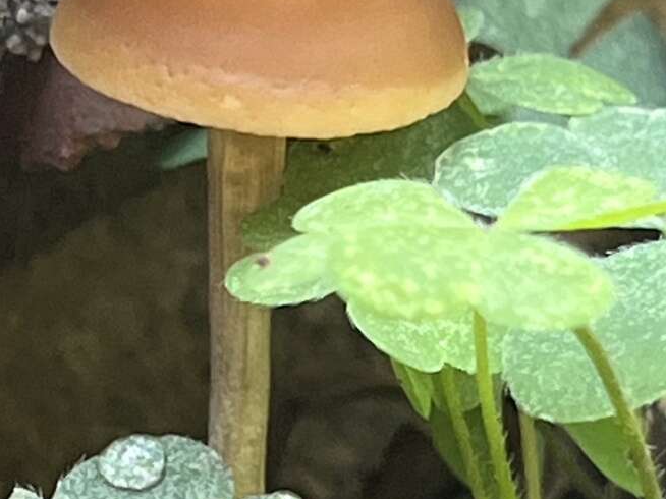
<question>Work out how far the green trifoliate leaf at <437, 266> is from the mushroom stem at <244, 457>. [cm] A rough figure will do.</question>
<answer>The distance is about 4 cm.</answer>
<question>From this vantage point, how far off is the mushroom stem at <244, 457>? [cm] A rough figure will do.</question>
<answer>About 13 cm from the camera.</answer>
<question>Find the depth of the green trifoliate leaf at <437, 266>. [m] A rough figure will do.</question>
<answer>0.10 m, roughly.</answer>
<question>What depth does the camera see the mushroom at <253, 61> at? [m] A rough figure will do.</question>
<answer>It's 0.12 m away.</answer>
